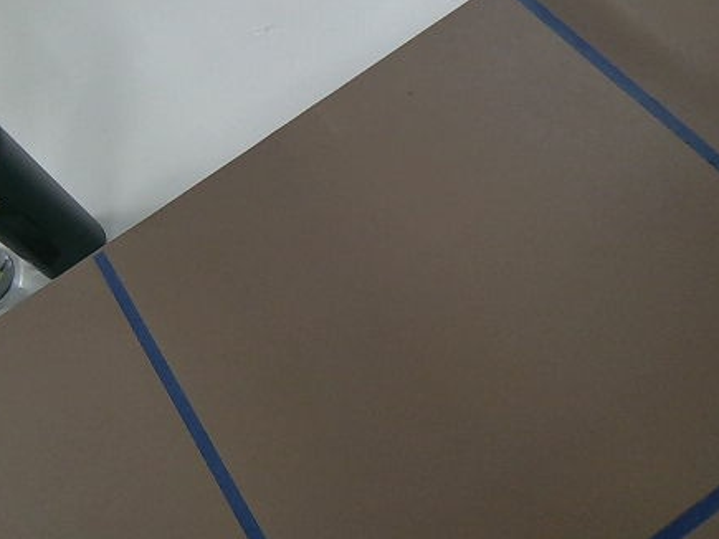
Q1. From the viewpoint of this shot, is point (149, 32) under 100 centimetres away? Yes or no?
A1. yes

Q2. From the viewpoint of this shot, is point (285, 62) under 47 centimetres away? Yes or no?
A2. no

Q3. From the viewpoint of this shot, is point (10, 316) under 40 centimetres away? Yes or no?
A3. no

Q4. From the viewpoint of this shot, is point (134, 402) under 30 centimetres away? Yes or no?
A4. no

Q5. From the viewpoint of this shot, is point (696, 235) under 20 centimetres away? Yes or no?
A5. no

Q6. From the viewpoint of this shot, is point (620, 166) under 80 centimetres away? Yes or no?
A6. yes

